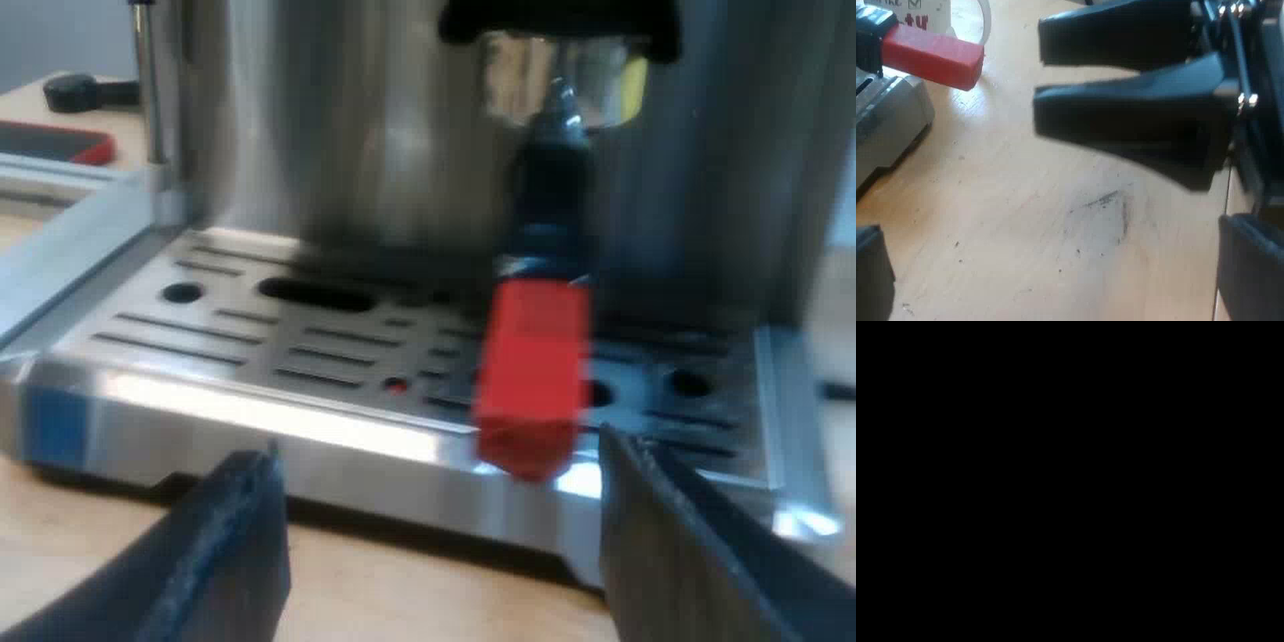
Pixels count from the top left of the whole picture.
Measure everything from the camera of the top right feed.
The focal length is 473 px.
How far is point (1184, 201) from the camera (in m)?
0.381
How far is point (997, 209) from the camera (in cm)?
35.4
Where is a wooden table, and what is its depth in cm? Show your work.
Pixel: (1018, 203)
Opposite edges: (929, 132), (1214, 286)
Size in the image = sqrt((1214 - 929)**2 + (286 - 132)**2) = 324 px
True size ~ 25.1 cm
Distance = focal length * true size / size in the image = 473 * 25.1 / 324 = 36.6 cm
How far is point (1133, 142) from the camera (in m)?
0.185
